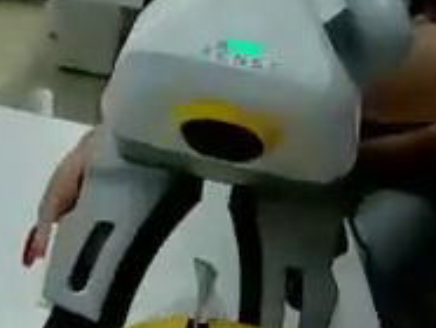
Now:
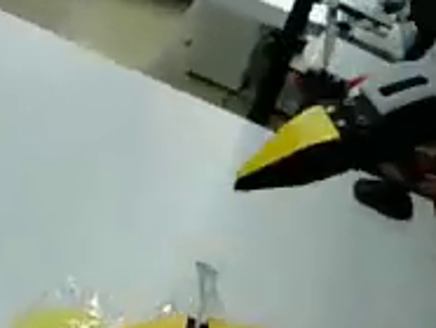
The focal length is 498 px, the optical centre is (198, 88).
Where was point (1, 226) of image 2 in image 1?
out of view
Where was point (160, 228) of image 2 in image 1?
hidden
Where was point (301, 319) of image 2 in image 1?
out of view
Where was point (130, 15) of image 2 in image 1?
out of view
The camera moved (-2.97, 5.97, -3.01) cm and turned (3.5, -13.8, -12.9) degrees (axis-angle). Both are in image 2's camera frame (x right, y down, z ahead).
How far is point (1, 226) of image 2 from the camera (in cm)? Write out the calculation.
Match in image 1: out of view, so can't triangulate
Estimated depth: about 43.0 cm
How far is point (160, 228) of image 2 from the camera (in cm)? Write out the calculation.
Match in image 1: hidden, so can't triangulate
Estimated depth: about 50.7 cm
